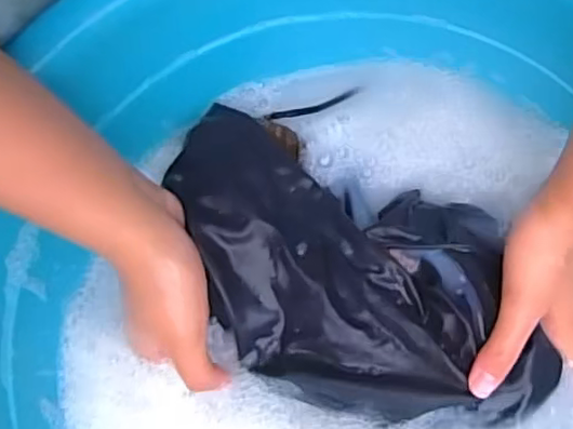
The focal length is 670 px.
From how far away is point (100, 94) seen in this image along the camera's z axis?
16.87 inches

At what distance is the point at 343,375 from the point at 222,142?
17.3cm

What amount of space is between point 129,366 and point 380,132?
219mm

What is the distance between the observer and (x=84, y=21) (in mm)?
392

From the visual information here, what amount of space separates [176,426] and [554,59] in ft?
1.059

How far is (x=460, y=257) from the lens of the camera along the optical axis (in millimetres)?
396

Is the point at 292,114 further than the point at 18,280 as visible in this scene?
Yes

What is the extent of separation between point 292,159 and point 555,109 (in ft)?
0.585

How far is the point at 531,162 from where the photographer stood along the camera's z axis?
426mm

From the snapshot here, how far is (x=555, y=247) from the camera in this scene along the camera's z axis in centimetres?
35.2

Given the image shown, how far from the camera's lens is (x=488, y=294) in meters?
0.384

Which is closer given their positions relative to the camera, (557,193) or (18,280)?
(557,193)

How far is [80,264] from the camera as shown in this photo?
0.454m

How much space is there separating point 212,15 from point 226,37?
18mm

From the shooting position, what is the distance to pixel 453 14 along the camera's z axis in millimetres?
421

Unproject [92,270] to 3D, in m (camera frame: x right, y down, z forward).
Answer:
(-0.124, 0.036, 0.465)

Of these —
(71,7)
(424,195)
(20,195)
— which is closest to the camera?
(20,195)

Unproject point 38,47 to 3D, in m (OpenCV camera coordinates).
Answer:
(-0.132, -0.091, 0.389)

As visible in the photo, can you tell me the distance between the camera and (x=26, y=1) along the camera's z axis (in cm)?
37.5

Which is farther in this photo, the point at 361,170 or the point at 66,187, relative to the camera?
the point at 361,170

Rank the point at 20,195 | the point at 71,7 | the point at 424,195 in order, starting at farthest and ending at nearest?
the point at 424,195 > the point at 71,7 > the point at 20,195

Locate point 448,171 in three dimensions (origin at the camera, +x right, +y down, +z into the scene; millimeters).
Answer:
(110, -29, 444)

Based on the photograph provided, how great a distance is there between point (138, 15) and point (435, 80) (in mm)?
197
